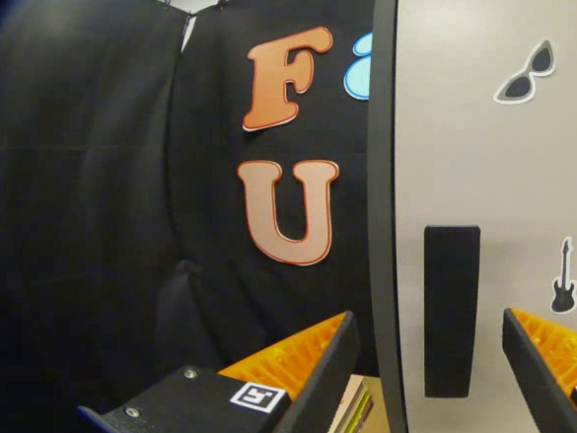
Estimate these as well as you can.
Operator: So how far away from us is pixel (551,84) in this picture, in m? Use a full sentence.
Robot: Pixel (551,84) appears at a camera distance of 0.125 m.
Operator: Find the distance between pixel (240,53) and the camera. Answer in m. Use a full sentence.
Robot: By my estimate, pixel (240,53) is 0.844 m from the camera.
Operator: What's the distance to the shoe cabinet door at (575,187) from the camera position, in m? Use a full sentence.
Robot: In camera coordinates, the shoe cabinet door at (575,187) has a depth of 0.129 m.
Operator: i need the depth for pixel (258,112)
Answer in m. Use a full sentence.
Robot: Pixel (258,112) lies at roughly 0.819 m from the camera.
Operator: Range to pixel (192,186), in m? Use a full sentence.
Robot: The z-distance from the camera to pixel (192,186) is 0.947 m.
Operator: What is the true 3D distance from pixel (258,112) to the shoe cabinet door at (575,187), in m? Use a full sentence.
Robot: Pixel (258,112) and the shoe cabinet door at (575,187) are 0.788 m apart.
